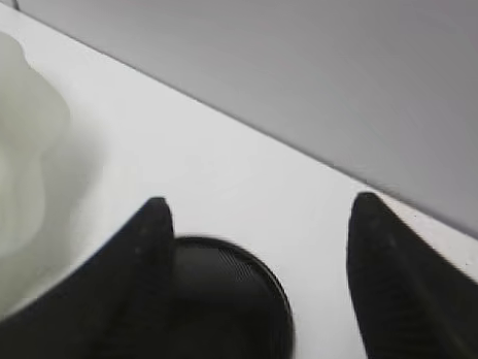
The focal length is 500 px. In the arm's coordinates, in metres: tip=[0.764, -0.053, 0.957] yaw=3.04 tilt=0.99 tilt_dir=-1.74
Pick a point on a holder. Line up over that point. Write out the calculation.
Holder: at (238, 316)
Going straight down, the gripper lands at: (223, 351)
Gap right in the image: about 0.007 m
Gap up in the image: about 0.018 m
Image right, in the arm's axes = (cos(yaw), sin(yaw)) = (cos(3.04), sin(3.04)) = (-0.995, 0.101)
Image up, in the arm's axes = (-sin(yaw), cos(yaw)) = (-0.101, -0.995)
Move = gap right * image right + gap up * image up = 0.007 * (-0.995, 0.101) + 0.018 * (-0.101, -0.995) = (-0.009, -0.017) m
Goal = tip + move = (0.764, -0.053) + (-0.009, -0.017) = (0.755, -0.070) m
Distance to move = sqrt((-0.009)^2 + (-0.017)^2) = 0.019 m
Lined up to begin with (within 0.02 m)? 0.019 < 0.02, so yes
